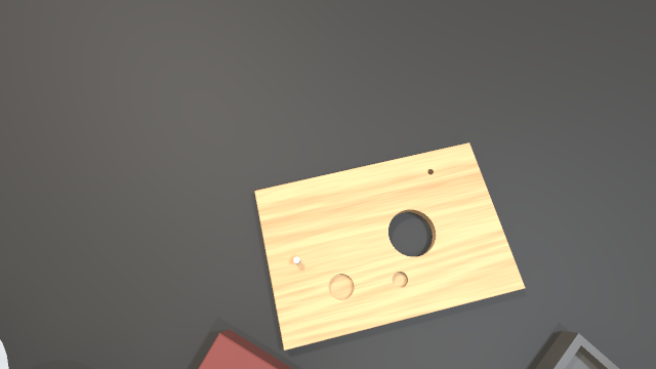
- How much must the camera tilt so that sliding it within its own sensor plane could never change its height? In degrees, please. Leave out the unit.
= 17
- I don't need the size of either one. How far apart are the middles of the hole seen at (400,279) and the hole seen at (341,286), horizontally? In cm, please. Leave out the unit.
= 4.0
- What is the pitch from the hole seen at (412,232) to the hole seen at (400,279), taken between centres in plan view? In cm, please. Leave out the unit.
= 3.4
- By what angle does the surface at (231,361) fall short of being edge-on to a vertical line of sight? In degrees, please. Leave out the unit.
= 90
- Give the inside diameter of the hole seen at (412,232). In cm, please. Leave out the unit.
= 3.4
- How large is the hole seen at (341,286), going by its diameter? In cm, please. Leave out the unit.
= 1.7
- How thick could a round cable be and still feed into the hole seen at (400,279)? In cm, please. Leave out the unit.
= 1.1
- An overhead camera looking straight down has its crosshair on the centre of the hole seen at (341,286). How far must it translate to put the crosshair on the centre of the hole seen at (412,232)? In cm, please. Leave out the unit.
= 6.2
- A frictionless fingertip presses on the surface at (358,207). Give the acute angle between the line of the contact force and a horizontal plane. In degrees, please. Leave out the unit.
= 90
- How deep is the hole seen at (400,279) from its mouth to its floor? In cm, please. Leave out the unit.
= 0.4
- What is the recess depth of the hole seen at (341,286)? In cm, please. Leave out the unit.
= 0.4
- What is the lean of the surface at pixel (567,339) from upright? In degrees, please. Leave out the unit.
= 1
